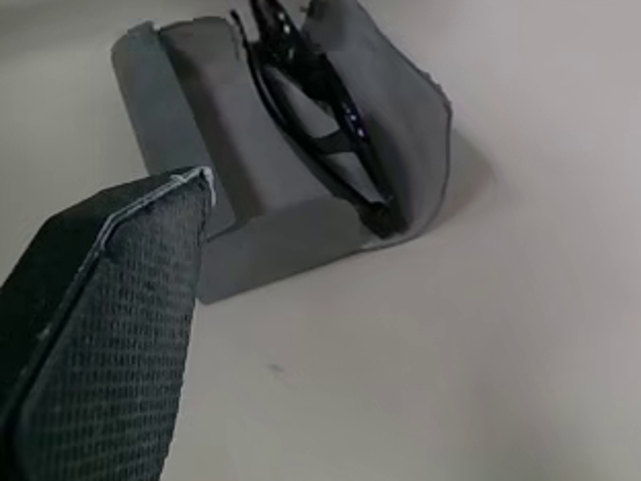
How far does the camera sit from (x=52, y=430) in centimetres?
6.6

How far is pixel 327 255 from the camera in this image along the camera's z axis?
29.1 centimetres

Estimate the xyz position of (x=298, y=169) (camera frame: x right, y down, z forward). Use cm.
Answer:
(-0.7, -2.5, 28.8)

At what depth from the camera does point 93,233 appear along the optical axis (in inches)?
3.08

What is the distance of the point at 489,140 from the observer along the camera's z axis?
0.34 metres

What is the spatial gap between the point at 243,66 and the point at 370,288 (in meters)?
0.11

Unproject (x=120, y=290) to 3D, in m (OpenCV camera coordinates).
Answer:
(-0.018, 0.004, 0.078)

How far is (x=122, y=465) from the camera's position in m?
0.08

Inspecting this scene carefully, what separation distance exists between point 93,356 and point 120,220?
0.047 ft

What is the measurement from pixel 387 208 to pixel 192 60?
10.9cm

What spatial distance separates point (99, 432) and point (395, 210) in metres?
0.23

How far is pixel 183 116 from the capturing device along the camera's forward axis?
12.20 inches

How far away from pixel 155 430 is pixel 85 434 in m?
0.01

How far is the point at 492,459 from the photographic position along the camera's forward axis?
22.3 centimetres

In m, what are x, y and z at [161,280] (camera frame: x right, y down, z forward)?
(-0.016, 0.004, 0.088)

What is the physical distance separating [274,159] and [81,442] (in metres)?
0.23

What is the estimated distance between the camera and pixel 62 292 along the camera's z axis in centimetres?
7.1

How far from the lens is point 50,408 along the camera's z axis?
6.6 cm
